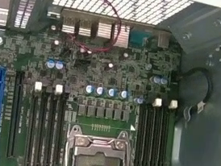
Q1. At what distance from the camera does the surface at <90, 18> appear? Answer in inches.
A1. 13.3 inches or so.

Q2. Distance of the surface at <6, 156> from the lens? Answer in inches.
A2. That's 12.2 inches.

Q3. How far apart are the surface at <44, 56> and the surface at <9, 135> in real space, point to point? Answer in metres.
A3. I'd say 0.092 metres.

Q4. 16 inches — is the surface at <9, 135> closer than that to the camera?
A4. Yes

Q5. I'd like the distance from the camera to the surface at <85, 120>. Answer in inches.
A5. I'd estimate 13.7 inches.

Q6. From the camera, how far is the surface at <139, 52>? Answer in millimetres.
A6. 383 millimetres, roughly.

